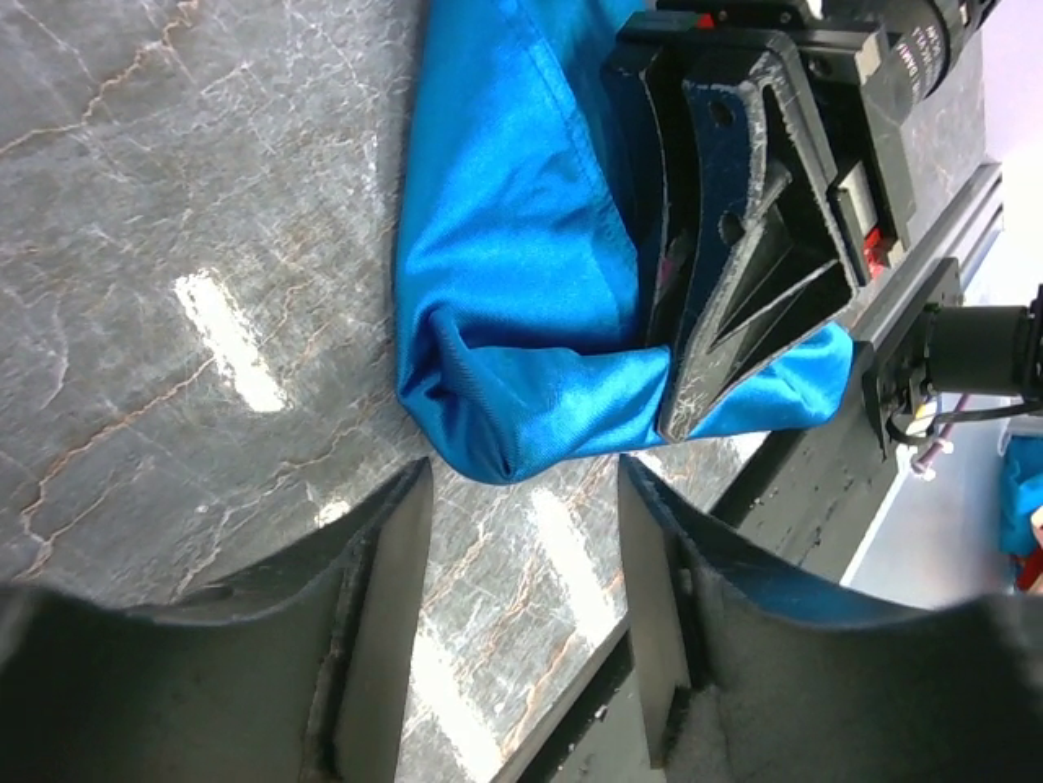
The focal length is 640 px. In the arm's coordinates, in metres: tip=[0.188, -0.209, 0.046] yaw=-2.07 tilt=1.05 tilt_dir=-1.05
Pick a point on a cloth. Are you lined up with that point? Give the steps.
Cloth: pixel (523, 374)
Spot straight below the gripper: (480, 465)
Gap right in the image ≈ 0.016 m
Gap up in the image ≈ 0.023 m
Image right, in the arm's axes = (cos(yaw), sin(yaw)) = (cos(-2.07), sin(-2.07)) = (-0.479, -0.878)
Image up, in the arm's axes = (-sin(yaw), cos(yaw)) = (0.878, -0.479)
Move = gap right × image right + gap up × image up = 0.016 × (-0.479, -0.878) + 0.023 × (0.878, -0.479) = (0.013, -0.025) m
Goal = tip + move = (0.188, -0.209) + (0.013, -0.025) = (0.201, -0.234) m
Length of the move = √(0.013² + (-0.025)²) = 0.028 m
Lined up (within 0.02 m)? 0.028 ≥ 0.02, so no
